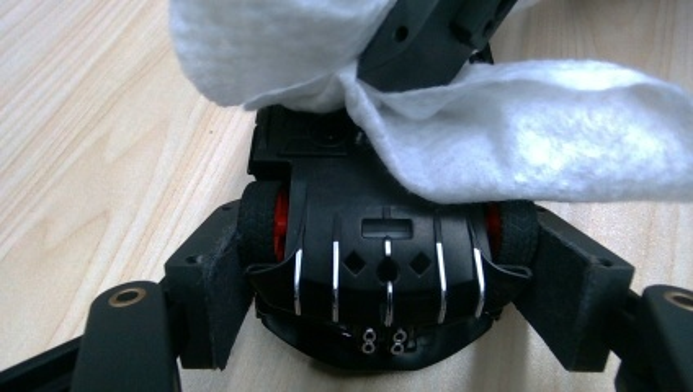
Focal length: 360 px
point-to-point distance pixel 597,183–pixel 518,270 (cm): 2
more distant of pixel 198,128 / the wipe at 532,139: pixel 198,128
measured depth of the black toy car at 384,276 (cm): 7
est. distance the wipe at 532,139 to the black toy car at 384,276 (cm): 4
